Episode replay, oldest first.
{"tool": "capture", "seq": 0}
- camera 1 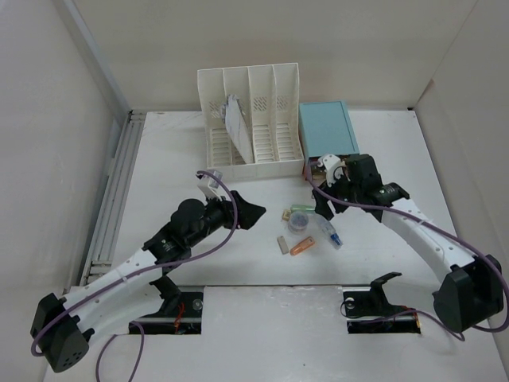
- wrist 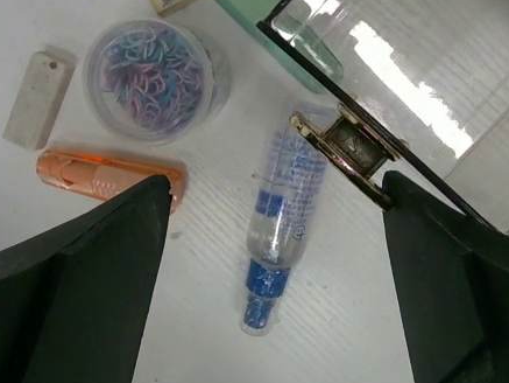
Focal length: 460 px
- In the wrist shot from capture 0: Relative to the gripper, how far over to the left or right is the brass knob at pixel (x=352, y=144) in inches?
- 0.9 inches right.
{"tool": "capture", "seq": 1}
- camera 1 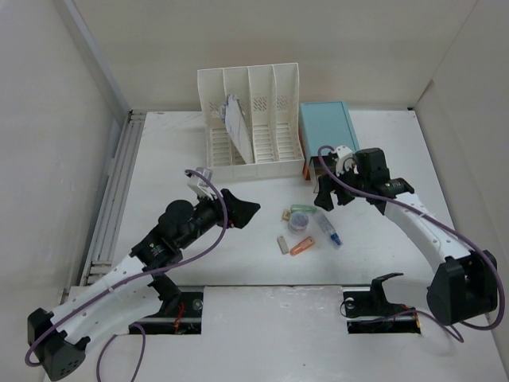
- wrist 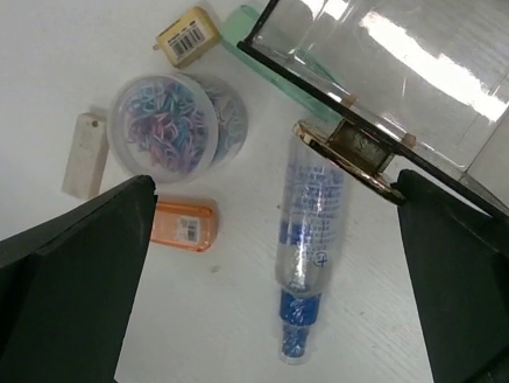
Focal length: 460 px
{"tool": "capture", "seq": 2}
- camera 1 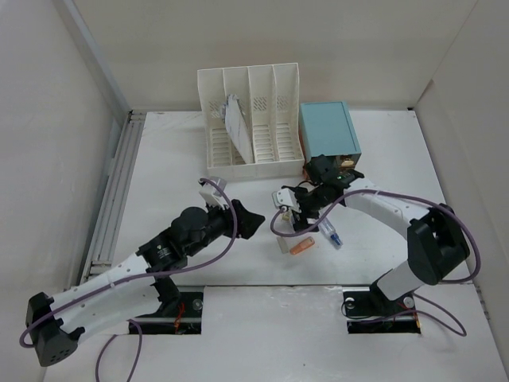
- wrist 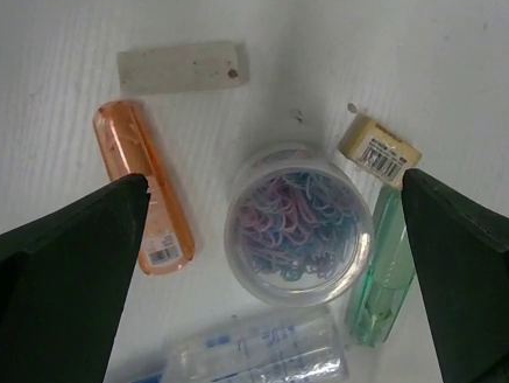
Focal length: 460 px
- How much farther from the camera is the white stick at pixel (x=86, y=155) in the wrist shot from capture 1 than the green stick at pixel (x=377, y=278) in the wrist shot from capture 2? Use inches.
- 2.4 inches.
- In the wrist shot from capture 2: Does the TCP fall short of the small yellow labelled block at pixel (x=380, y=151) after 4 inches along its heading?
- No.
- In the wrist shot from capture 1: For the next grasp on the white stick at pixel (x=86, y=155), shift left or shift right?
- Left.
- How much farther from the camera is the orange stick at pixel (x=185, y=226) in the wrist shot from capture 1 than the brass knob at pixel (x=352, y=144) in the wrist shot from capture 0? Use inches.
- 5.8 inches.
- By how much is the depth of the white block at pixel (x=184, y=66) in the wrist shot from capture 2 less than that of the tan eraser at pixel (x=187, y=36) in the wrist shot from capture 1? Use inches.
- 2.3 inches.
